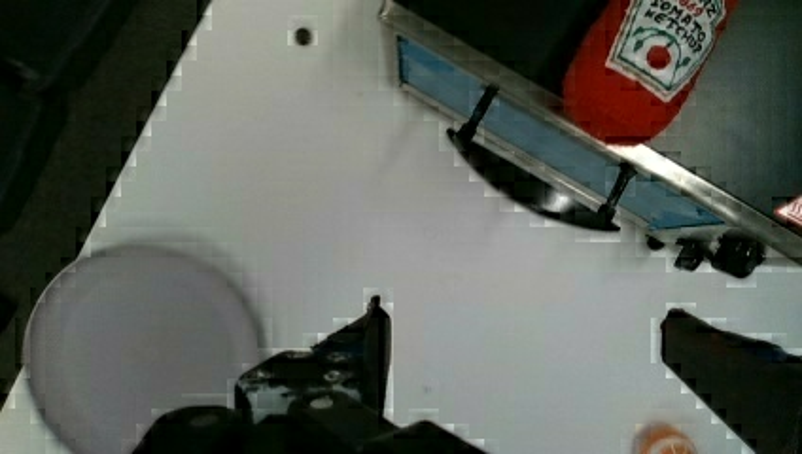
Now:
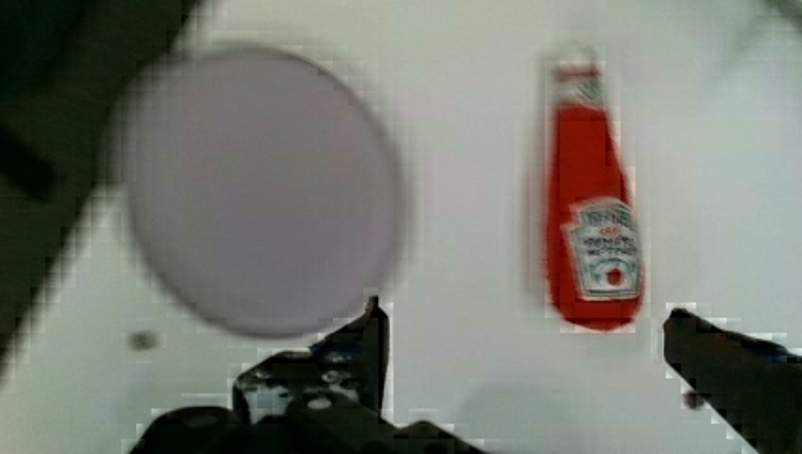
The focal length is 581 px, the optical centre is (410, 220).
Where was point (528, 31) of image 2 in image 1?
out of view
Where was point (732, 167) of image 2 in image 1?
out of view
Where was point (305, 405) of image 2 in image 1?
on the gripper
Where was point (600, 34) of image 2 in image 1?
out of view
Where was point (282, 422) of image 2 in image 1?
on the gripper
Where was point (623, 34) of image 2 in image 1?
out of view
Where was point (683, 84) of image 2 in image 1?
out of view
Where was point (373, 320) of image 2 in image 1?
on the gripper
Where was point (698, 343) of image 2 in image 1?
on the gripper
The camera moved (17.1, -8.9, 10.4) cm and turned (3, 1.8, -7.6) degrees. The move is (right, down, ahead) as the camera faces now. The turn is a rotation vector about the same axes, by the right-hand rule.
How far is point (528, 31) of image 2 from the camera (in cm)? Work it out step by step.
Same point in image 1: out of view, so can't triangulate
Depth by eye ≈ 45.1 cm
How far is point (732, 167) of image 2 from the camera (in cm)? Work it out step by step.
Same point in image 1: out of view, so can't triangulate
Depth by eye ≈ 48.8 cm
